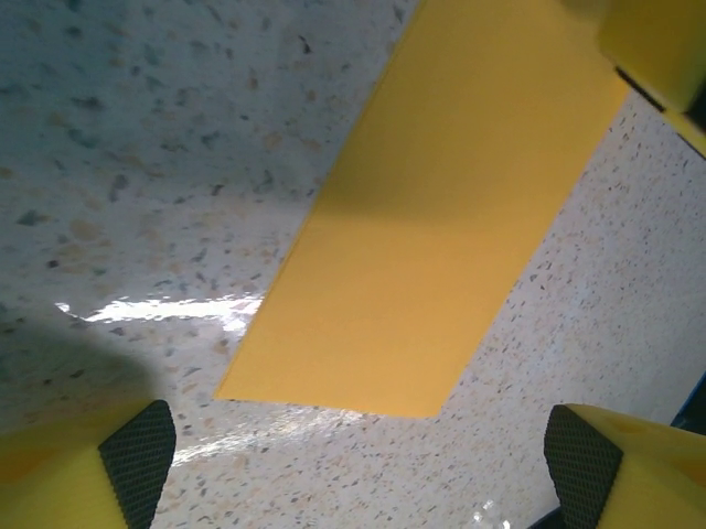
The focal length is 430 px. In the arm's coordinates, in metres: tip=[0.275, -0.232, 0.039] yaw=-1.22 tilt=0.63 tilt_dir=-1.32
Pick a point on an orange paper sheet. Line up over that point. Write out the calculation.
Orange paper sheet: pixel (493, 104)
Spot straight below the gripper: (294, 348)
Error right in the picture ≈ 0.064 m
Error up in the picture ≈ 0.054 m
Picture right, in the arm's axes = (cos(yaw), sin(yaw)) = (cos(-1.22), sin(-1.22)) = (0.344, -0.939)
Picture up, in the arm's axes = (-sin(yaw), cos(yaw)) = (0.939, 0.344)
Move = error right * picture right + error up * picture up = 0.064 * (0.344, -0.939) + 0.054 * (0.939, 0.344) = (0.073, -0.042) m
Target = tip + move = (0.275, -0.232) + (0.073, -0.042) = (0.348, -0.274) m
Distance to move = sqrt(0.073^2 + (-0.042)^2) = 0.084 m
Already lined up (within 0.02 m)? 0.084 >= 0.02, so no
